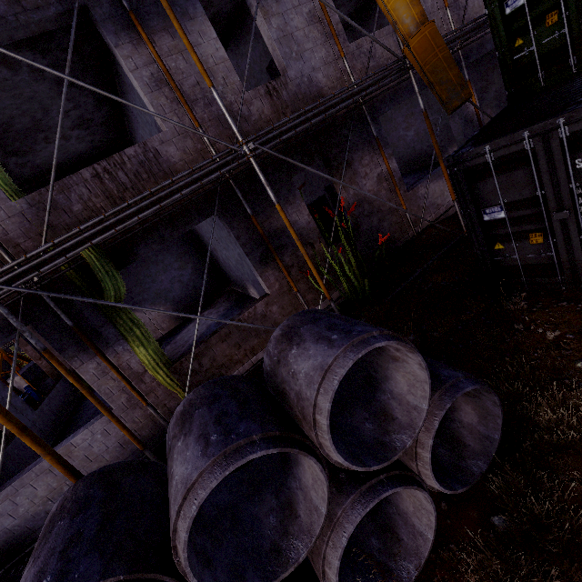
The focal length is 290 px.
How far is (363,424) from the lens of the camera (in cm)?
303

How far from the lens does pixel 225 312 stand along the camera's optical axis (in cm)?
1144

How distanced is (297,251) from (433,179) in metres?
5.04

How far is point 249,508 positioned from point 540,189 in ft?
17.6

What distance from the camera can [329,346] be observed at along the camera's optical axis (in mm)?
2447

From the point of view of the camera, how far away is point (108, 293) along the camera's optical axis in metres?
5.33

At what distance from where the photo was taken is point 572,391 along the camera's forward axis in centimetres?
331

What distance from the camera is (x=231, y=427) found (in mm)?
2248

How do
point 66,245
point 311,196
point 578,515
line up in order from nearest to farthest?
point 578,515, point 66,245, point 311,196

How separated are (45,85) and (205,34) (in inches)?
170

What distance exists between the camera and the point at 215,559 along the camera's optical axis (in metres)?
2.26

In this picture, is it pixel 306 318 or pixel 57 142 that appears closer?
pixel 306 318

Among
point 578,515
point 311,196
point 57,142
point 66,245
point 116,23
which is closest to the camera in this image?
point 578,515

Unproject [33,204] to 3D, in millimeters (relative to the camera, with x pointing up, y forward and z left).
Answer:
(1499, 5023, 4450)

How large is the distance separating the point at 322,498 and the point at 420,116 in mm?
17000

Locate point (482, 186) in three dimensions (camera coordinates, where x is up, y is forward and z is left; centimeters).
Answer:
(161, 451, -297)

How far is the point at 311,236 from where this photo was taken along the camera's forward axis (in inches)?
288

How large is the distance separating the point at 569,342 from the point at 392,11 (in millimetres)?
5100

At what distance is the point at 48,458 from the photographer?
9.03 feet

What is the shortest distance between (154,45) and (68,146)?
22.7 feet

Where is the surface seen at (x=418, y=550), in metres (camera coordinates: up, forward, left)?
(-2.48, 2.78, -1.22)

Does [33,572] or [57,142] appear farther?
[57,142]

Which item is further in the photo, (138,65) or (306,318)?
(138,65)
